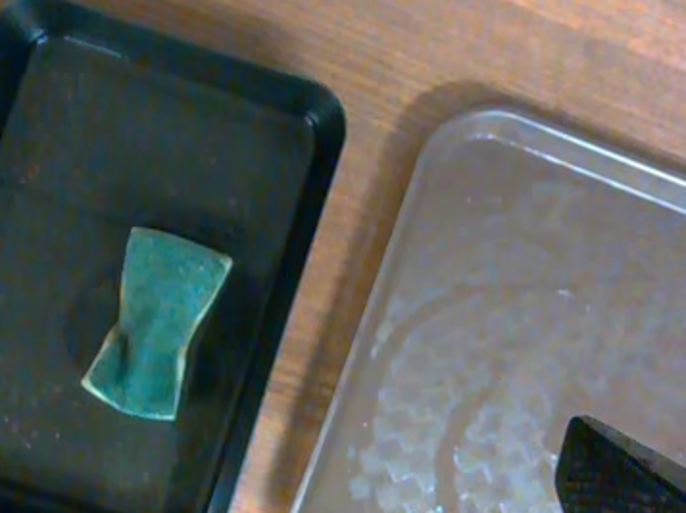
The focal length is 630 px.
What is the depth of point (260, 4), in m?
0.364
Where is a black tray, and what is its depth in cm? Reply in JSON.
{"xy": [6, 139], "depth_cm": 34.8}
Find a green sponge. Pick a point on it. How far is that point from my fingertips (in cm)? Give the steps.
Where the fingertips would meet: pixel (251, 457), depth ≈ 9.5 cm
Green sponge: pixel (154, 321), depth ≈ 32.1 cm
Forward = object depth - fingertip depth = 32.1 - 9.5 = 22.6 cm
Right of the fingertips ≈ -5.2 cm
Down from the fingertips ≈ 1.0 cm
Total distance = sqrt(forward^2 + right^2 + down^2) = sqrt(22.6^2 + (-5.2)^2 + 1.0^2) = 23.2 cm
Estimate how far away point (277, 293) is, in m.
0.353
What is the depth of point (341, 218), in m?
0.361
